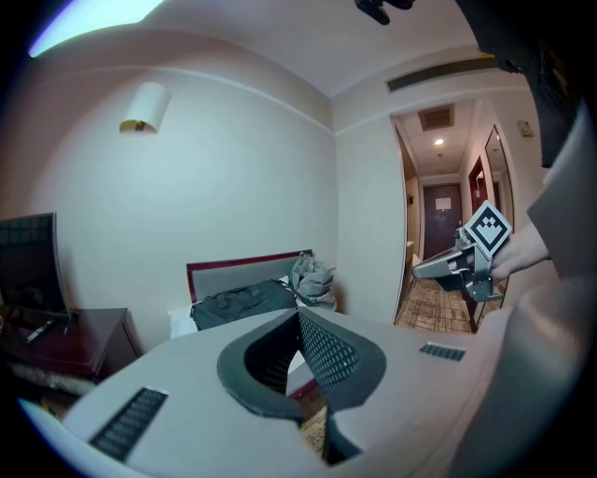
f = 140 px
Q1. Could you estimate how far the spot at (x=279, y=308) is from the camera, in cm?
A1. 62.3

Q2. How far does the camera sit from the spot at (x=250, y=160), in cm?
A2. 83.4

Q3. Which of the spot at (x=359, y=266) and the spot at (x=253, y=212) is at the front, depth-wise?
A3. spot at (x=253, y=212)

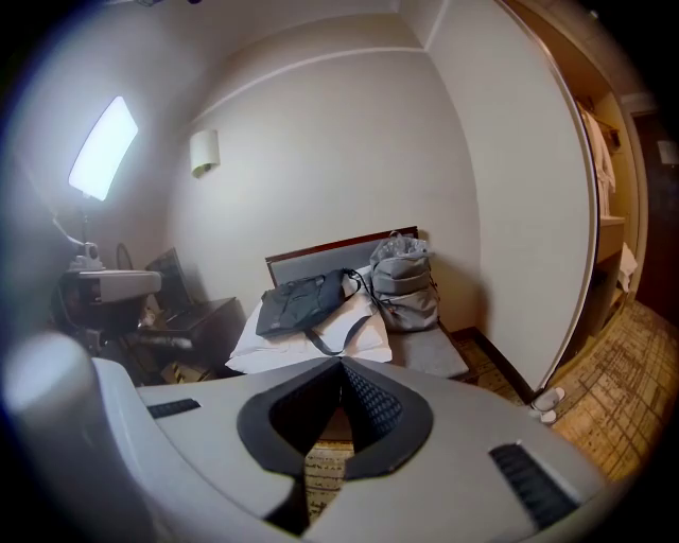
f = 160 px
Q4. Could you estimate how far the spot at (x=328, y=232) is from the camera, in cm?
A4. 87.6

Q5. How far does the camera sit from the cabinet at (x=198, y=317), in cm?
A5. 82.2

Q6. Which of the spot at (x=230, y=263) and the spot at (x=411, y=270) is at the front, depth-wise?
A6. spot at (x=411, y=270)

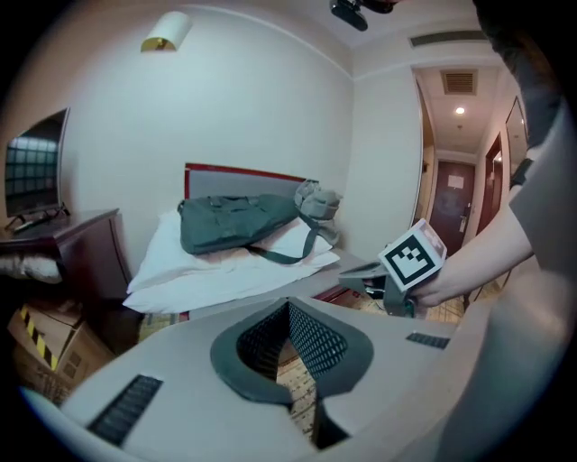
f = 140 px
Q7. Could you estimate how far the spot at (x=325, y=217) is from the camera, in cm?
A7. 75.3

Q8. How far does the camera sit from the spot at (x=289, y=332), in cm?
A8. 9.3

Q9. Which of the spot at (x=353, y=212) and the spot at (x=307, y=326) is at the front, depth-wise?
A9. spot at (x=307, y=326)

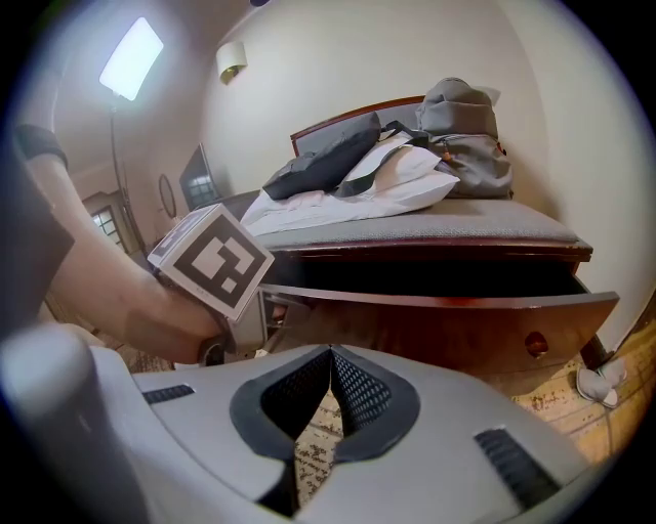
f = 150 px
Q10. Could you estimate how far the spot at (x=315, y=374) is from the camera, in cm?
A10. 8.3

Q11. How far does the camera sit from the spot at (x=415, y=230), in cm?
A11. 23.7

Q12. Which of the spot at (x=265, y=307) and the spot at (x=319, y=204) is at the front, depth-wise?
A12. spot at (x=265, y=307)

